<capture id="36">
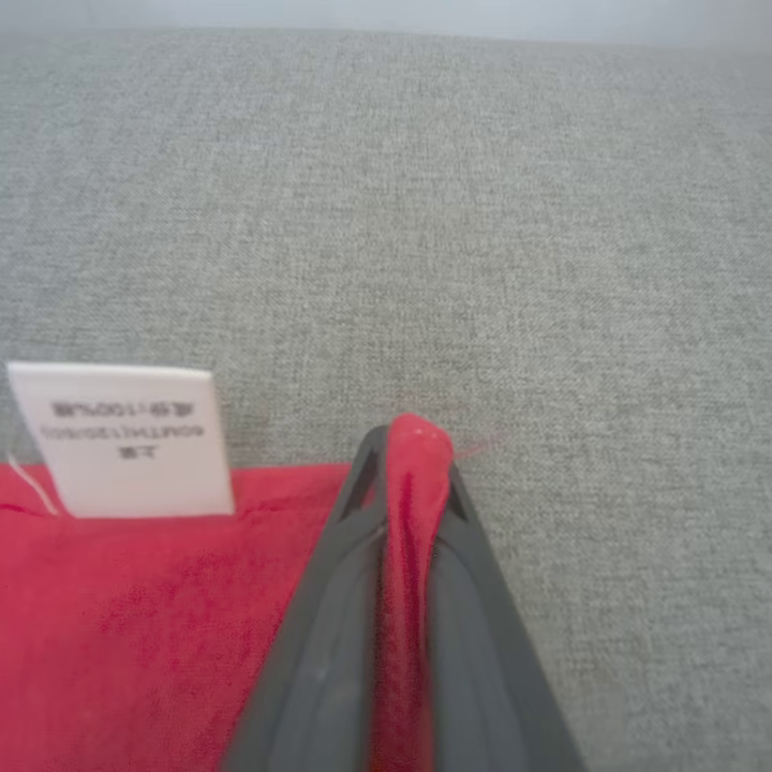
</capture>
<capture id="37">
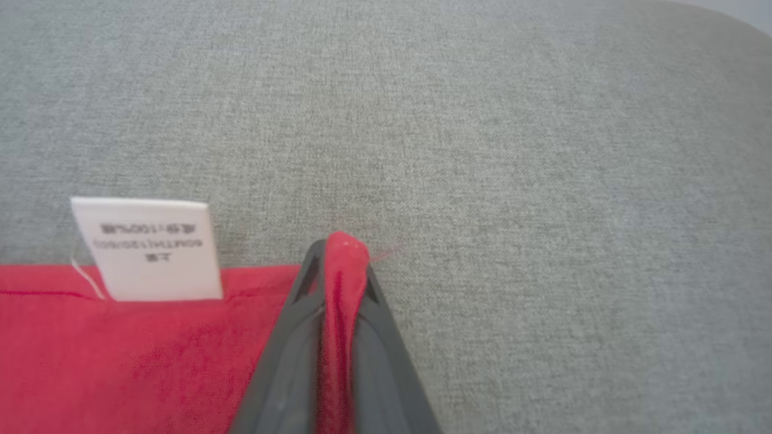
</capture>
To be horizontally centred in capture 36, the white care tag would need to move right.
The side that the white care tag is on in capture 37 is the left.
